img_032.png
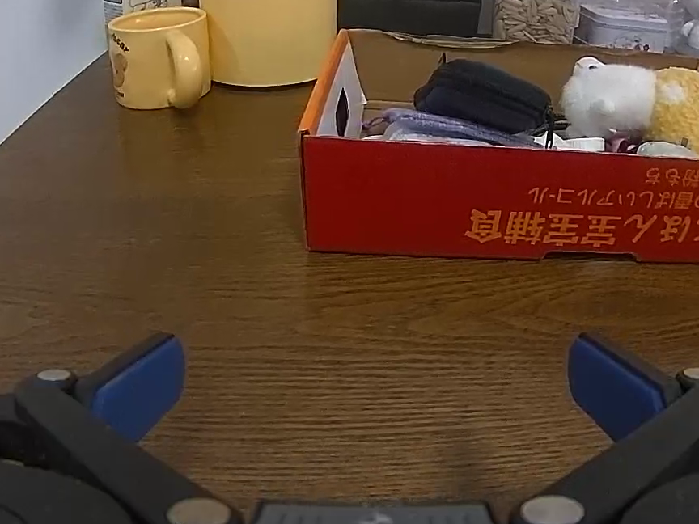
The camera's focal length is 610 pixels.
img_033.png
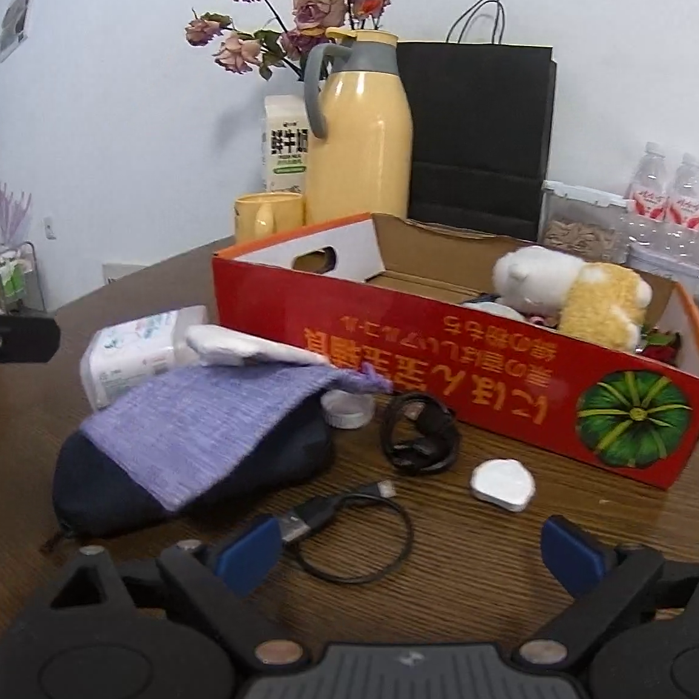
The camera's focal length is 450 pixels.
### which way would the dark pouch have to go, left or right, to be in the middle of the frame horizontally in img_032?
left

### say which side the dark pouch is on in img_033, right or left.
left

